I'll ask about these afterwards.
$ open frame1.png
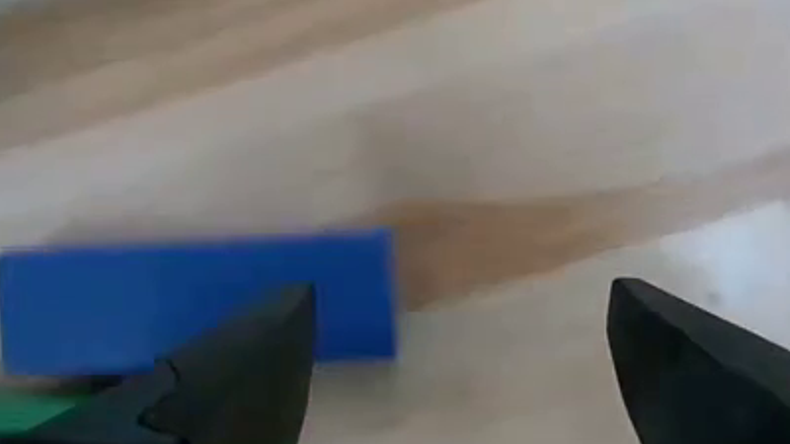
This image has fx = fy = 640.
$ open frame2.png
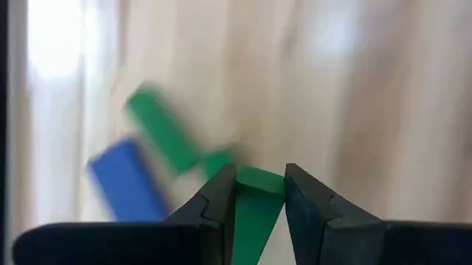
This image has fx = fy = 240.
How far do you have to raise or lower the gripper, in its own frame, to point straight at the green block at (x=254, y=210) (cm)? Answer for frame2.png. 1cm down
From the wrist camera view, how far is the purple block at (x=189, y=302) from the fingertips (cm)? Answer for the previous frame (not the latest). approximately 6cm
